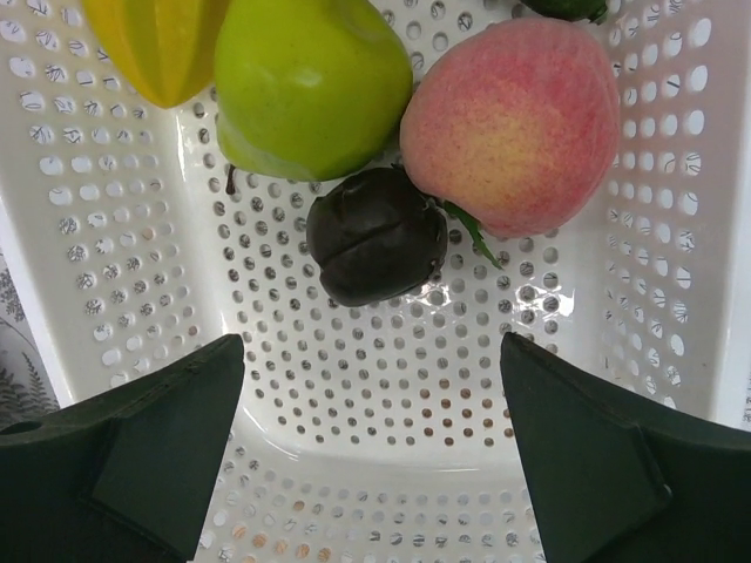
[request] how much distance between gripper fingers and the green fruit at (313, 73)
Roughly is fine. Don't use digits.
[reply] Nine centimetres
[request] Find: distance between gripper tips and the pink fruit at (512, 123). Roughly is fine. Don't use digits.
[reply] Eight centimetres
